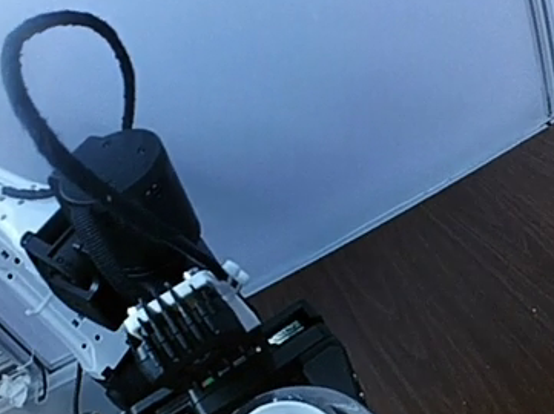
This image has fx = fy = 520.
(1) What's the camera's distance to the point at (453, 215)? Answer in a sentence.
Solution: The camera sees the point at (453, 215) at a depth of 723 millimeters.
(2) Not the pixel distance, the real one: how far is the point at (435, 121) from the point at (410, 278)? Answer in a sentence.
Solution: The vector from the point at (435, 121) to the point at (410, 278) has a length of 261 millimeters.
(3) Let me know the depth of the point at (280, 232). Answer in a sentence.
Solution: The point at (280, 232) is at a depth of 788 millimeters.
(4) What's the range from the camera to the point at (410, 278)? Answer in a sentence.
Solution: From where the picture was taken, the point at (410, 278) is about 672 millimeters away.
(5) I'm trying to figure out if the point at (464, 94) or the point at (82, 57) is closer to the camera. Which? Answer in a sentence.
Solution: Looking at the point at (464, 94) and the point at (82, 57), the camera sits closer to the point at (82, 57).
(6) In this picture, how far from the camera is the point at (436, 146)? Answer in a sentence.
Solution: The camera sees the point at (436, 146) at a depth of 800 millimeters.
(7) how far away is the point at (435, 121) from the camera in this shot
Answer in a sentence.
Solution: The point at (435, 121) lies at roughly 778 millimeters from the camera.
